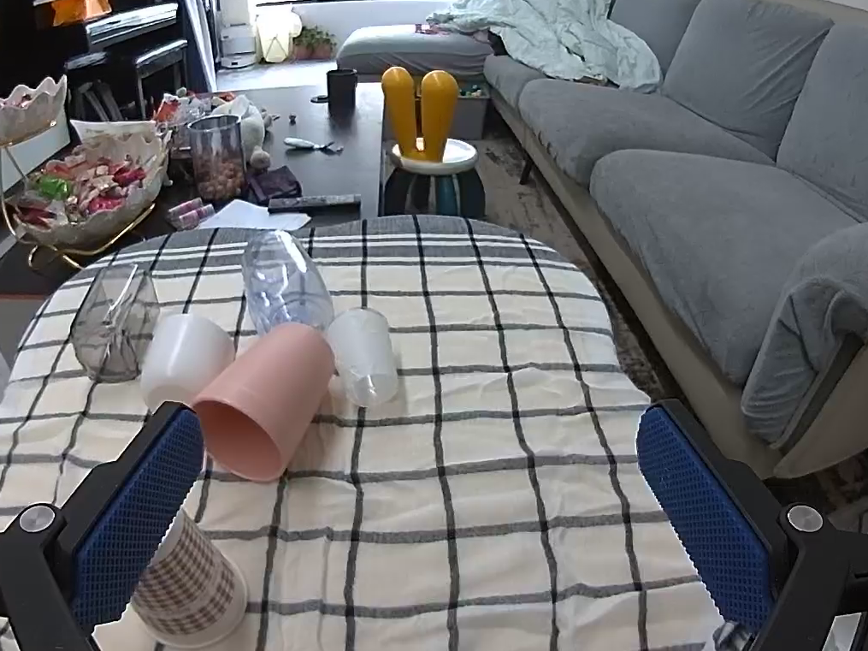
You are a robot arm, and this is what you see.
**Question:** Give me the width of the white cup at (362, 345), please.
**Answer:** 1.7 inches

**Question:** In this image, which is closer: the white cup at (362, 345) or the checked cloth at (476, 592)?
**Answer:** the checked cloth

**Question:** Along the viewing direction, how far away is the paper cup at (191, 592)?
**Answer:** 7.9 inches

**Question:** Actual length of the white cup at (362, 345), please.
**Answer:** 3.0 inches

